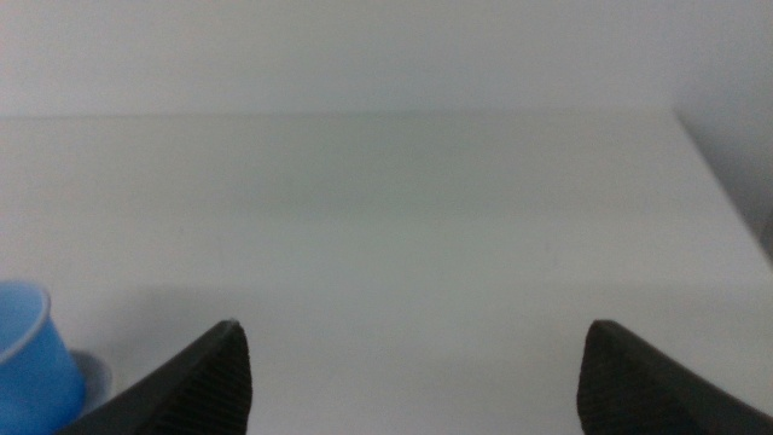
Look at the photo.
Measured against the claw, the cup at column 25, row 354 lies left.
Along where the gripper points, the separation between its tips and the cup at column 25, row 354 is 13.0 centimeters.
